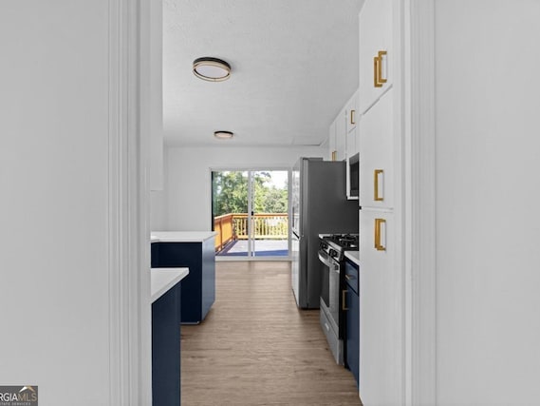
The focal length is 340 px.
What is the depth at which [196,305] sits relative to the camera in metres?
3.32

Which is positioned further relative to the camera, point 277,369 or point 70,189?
point 277,369

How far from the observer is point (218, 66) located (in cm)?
278

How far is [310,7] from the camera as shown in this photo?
1956 millimetres

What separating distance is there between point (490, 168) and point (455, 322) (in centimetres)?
43

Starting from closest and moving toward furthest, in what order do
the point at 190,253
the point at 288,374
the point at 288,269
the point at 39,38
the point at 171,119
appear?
the point at 39,38 → the point at 288,374 → the point at 190,253 → the point at 171,119 → the point at 288,269

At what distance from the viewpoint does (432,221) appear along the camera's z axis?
0.90 meters

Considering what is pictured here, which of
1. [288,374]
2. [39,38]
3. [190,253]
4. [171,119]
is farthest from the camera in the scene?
[171,119]

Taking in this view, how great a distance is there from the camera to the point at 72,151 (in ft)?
2.79

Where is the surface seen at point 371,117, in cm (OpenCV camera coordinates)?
(48, -40, 157)

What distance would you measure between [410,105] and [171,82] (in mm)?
2923

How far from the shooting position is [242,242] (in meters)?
7.06

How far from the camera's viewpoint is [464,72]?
91cm

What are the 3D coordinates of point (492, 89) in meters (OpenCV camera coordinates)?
(0.61, -0.31, 0.90)

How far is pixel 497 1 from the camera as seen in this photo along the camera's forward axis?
2.96 ft

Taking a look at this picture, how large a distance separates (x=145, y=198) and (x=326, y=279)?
245 centimetres

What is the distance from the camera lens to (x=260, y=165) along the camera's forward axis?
6.90 meters

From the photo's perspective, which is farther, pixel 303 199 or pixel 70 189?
pixel 303 199

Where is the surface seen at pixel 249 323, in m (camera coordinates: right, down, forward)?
(-0.20, 1.19, 3.33)

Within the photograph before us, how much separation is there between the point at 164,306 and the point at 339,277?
131 centimetres

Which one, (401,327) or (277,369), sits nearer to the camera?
(401,327)

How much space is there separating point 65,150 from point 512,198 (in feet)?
3.87

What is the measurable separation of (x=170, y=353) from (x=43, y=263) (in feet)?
2.82
